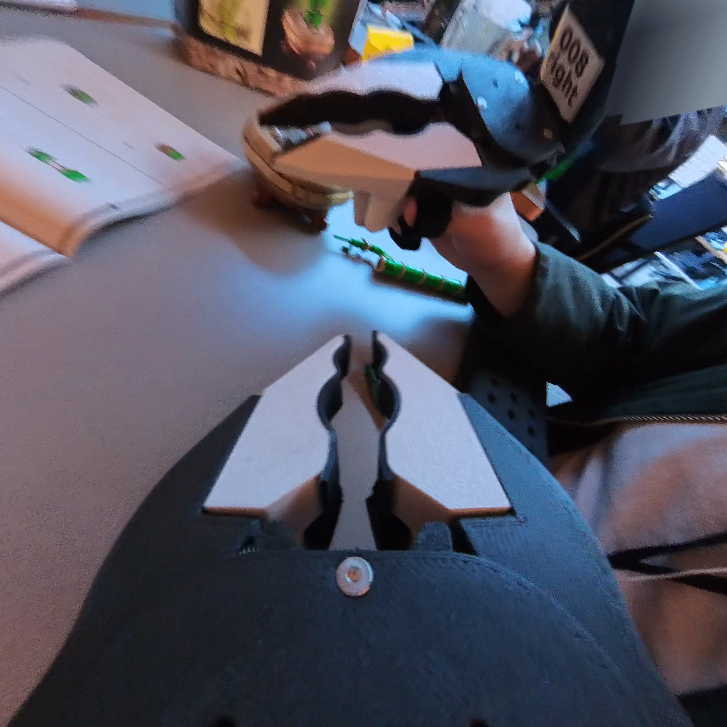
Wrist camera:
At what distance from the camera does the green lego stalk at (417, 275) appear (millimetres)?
It's roughly 318 millimetres from the lens.

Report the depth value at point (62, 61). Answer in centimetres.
It's 25.6 centimetres away.

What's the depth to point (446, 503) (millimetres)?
Estimated at 65 millimetres.

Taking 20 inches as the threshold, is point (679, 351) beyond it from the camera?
No

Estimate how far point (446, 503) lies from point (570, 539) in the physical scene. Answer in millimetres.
I'd say 23 millimetres.

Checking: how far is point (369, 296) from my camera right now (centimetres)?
The camera is 28.6 centimetres from point (369, 296).

